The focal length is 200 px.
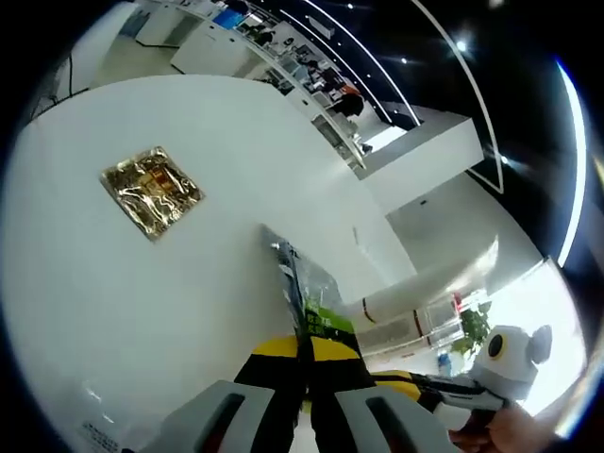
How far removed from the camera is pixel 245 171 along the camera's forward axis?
194mm

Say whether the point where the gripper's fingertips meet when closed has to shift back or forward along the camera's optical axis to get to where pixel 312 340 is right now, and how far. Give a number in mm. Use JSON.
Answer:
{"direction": "back", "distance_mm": 25}

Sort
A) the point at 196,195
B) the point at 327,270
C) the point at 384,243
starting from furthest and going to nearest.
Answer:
the point at 384,243 > the point at 327,270 > the point at 196,195

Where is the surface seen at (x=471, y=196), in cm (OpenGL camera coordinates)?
(267.6, 80.7, -239.2)

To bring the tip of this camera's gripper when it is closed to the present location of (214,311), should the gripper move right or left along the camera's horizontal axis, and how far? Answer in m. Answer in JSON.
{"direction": "left", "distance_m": 0.052}

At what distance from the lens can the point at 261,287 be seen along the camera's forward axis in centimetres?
14.2

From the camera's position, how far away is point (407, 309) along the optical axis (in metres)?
0.16

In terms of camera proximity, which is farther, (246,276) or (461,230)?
(461,230)

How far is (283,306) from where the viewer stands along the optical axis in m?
0.15

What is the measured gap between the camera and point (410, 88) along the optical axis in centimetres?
279.5

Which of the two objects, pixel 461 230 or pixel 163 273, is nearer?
pixel 163 273

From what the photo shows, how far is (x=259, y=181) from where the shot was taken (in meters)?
0.20

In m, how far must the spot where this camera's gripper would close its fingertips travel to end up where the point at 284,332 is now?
0.02

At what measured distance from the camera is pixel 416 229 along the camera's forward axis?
285.1 cm

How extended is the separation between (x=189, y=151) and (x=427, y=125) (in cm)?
326.1

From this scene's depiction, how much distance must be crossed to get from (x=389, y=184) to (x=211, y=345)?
2.75 metres

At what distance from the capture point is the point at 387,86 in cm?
366.0

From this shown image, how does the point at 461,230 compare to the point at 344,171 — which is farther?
the point at 461,230

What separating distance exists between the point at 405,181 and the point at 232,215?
274.2cm

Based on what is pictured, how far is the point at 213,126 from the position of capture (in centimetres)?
18.1

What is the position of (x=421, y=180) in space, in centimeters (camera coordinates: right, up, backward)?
(154.7, 89.2, -231.6)

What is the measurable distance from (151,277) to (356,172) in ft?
9.51

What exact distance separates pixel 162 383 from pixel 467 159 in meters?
3.24

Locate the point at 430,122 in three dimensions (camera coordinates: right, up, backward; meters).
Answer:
(1.842, 1.862, -2.152)

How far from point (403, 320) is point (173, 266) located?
0.598 feet

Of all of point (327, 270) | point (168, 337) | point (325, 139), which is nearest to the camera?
point (168, 337)

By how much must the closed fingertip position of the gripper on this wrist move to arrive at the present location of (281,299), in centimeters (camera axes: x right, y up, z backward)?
(-1.8, 0.8, -2.7)
